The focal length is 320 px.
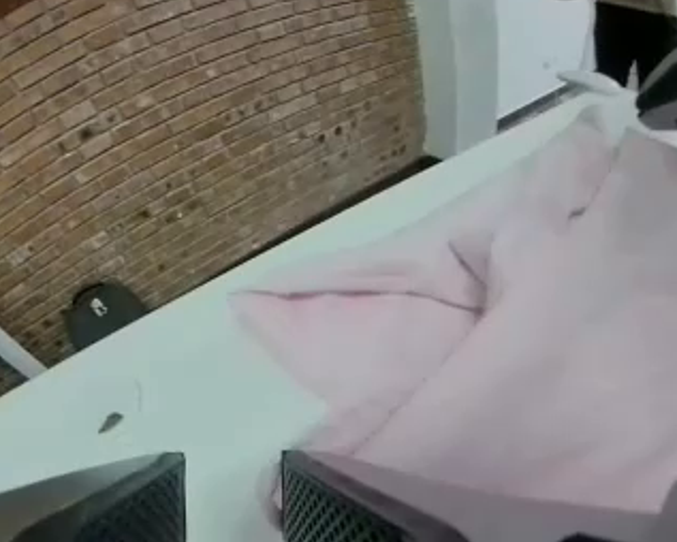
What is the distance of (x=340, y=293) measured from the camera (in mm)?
219

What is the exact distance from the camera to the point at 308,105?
1.24 m

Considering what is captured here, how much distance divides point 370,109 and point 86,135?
1182 millimetres

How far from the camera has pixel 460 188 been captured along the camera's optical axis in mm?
330

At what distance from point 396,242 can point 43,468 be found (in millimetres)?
322

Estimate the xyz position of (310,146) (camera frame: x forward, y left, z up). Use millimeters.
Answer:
(1342, 100, 528)

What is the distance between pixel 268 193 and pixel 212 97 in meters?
0.45

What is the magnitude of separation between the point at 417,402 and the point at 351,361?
1.74 inches

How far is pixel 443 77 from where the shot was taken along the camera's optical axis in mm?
1486

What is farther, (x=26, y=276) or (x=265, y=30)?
(x=265, y=30)

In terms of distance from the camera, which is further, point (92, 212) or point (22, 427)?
point (92, 212)

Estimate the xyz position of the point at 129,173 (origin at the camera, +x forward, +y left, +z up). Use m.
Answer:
(0.899, 0.669, 0.344)

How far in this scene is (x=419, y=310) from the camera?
210mm

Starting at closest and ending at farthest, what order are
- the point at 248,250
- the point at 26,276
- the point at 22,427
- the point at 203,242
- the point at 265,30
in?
the point at 22,427, the point at 26,276, the point at 265,30, the point at 203,242, the point at 248,250

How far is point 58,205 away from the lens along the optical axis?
77.1 cm

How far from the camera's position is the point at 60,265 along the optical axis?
84.3 centimetres

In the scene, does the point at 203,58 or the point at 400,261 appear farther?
the point at 203,58

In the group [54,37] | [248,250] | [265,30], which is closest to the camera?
[54,37]

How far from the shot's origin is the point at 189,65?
0.88 meters

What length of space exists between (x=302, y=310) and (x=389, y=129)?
158.7cm

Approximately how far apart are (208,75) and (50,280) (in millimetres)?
914

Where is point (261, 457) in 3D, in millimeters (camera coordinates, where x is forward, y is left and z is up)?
(158, 38, -104)

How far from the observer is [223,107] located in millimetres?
1022
